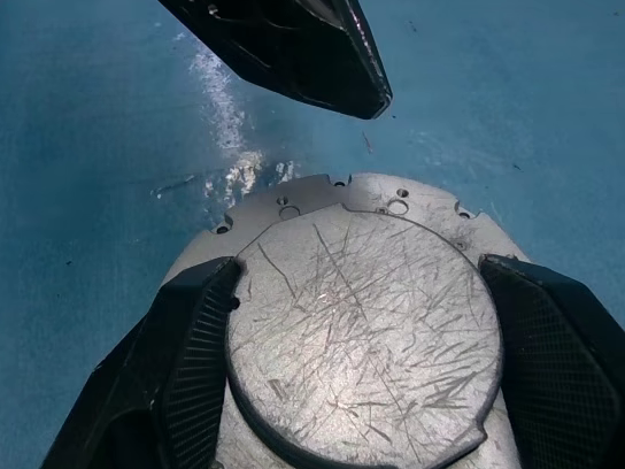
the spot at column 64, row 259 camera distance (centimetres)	15.9
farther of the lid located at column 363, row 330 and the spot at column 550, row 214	spot at column 550, row 214
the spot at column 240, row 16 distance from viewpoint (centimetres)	8.9
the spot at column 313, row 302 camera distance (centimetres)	9.2
